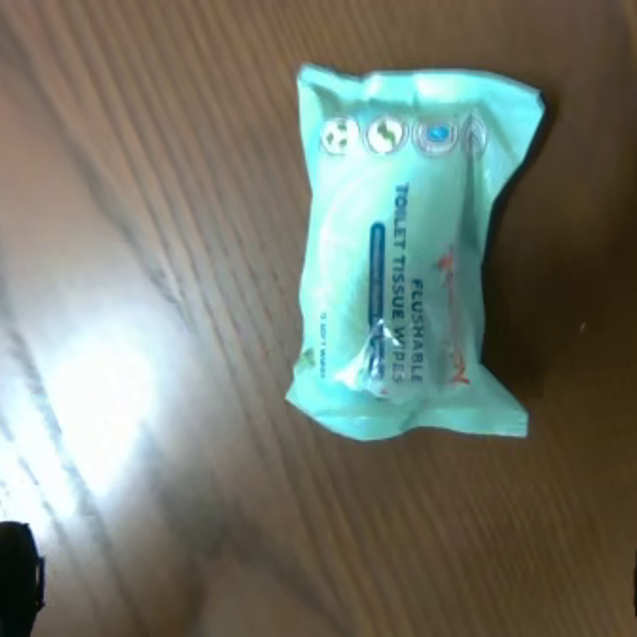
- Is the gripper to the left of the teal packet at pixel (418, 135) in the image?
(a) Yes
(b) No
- a
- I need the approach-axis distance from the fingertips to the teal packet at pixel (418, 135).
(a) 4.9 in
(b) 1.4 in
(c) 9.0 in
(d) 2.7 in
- a
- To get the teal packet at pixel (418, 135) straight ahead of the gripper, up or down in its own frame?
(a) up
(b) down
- a
